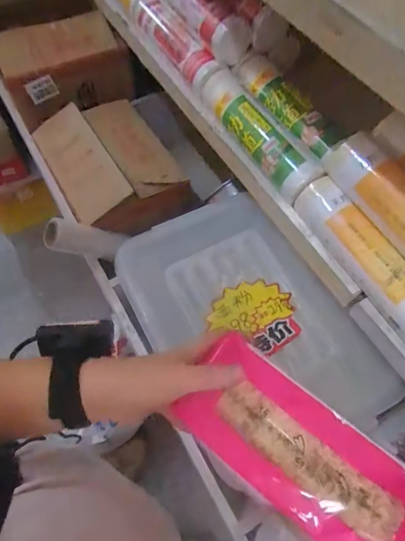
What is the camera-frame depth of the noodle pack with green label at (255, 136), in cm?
56.3
